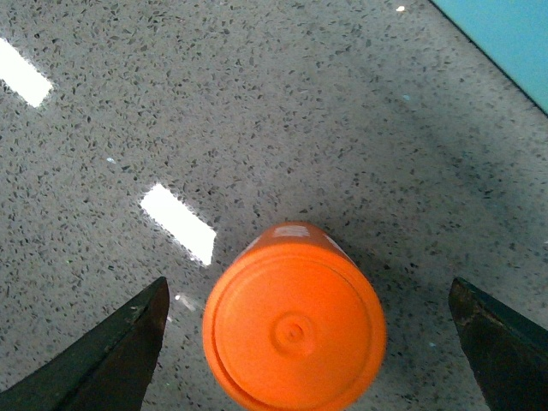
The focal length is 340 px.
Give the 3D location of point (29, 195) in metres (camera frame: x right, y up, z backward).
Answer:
(-0.120, 0.007, -0.165)

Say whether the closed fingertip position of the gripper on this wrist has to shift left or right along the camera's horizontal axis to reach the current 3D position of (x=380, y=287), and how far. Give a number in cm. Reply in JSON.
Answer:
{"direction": "right", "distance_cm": 4.1}

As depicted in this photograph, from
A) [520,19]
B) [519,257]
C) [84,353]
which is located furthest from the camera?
[519,257]

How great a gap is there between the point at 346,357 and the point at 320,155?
98mm

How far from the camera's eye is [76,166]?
0.163 m

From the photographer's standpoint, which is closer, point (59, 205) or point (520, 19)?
point (520, 19)

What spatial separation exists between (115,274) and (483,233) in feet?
0.571

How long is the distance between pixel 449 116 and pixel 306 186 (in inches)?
2.85

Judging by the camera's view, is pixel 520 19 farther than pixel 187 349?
No

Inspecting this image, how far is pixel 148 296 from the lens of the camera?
8.5cm

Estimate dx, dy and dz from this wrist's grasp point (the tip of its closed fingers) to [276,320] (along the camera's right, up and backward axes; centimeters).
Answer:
(-0.8, -0.4, 1.8)

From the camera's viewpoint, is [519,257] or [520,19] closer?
[520,19]

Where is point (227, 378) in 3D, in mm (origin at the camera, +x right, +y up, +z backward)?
(-12, -42, -83)

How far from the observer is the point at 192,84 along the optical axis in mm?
160

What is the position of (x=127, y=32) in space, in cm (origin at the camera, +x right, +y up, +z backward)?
(-7.0, 8.4, -16.0)

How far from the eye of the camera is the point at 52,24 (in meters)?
0.162

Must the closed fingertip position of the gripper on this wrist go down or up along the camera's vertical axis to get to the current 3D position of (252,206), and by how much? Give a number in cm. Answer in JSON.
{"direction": "up", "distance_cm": 2.4}

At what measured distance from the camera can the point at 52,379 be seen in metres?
0.060

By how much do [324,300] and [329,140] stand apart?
0.094 m

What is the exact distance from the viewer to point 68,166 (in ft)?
0.536

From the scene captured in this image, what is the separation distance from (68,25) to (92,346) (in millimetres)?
161

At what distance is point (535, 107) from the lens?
0.499 feet

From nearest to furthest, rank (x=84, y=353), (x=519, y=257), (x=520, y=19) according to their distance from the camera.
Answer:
(x=84, y=353)
(x=520, y=19)
(x=519, y=257)

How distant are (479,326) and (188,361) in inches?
5.05

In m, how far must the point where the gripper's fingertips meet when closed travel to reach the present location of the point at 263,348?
0.024

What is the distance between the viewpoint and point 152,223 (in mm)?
162

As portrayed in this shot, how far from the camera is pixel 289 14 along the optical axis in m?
0.157
